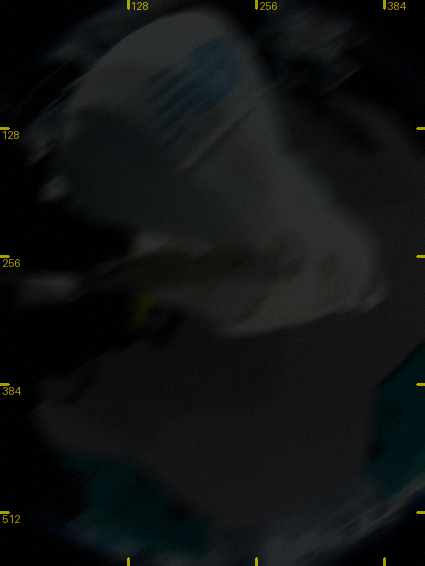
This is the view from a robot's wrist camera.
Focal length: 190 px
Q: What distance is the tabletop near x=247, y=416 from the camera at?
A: 18.1 cm
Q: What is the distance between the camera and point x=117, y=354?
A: 18.6 cm
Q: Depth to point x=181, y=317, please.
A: 18.9 cm
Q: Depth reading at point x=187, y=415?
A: 18.1 cm
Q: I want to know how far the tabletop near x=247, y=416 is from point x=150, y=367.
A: 12.5 cm
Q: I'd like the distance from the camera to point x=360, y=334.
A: 18.6 cm
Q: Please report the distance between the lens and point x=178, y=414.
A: 18.1 cm
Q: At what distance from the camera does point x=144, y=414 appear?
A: 18.1 cm
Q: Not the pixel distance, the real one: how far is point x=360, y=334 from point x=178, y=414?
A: 24.6 cm
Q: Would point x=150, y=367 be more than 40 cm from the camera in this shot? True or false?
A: false
